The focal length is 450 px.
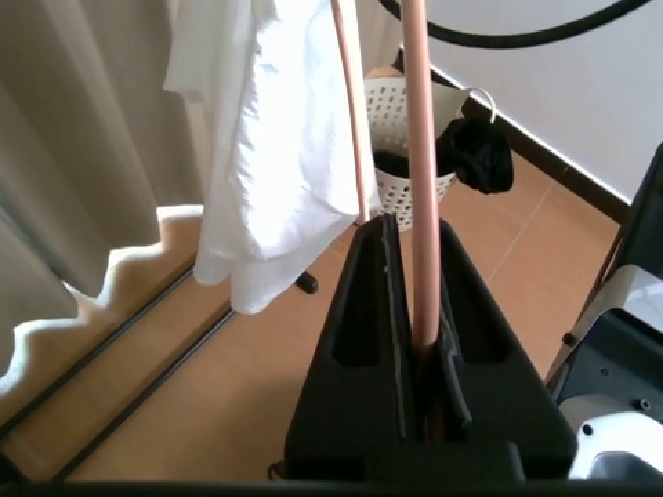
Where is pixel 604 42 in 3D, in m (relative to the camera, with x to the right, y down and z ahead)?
(0.790, -0.601, 1.233)

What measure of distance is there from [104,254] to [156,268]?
0.448ft

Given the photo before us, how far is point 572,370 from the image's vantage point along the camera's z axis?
1.091ft

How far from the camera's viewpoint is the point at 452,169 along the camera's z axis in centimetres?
118.8

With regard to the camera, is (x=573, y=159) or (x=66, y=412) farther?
(x=573, y=159)

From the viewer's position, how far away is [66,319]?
1.157 metres

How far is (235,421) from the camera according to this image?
3.547 feet

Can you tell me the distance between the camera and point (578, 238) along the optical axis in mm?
1491

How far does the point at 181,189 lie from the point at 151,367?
45.7cm

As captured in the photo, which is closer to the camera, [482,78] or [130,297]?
[130,297]

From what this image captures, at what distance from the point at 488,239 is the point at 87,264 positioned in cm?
113.7

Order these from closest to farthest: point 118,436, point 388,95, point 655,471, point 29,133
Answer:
1. point 655,471
2. point 29,133
3. point 118,436
4. point 388,95

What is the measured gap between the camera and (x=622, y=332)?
0.336m

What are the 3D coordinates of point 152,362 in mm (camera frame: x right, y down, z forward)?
(-436, 279, 1136)

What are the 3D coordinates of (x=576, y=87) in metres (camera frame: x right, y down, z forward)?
(0.782, -0.516, 1.368)

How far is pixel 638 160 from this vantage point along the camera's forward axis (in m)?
1.381

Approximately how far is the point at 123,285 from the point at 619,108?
153.4 cm

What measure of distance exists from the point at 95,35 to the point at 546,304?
1314 mm

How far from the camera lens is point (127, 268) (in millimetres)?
1240

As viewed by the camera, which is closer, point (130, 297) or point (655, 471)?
point (655, 471)

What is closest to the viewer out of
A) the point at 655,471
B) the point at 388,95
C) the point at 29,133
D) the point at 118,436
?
the point at 655,471

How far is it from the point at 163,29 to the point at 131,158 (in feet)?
1.016

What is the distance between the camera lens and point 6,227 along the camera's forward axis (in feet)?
2.678
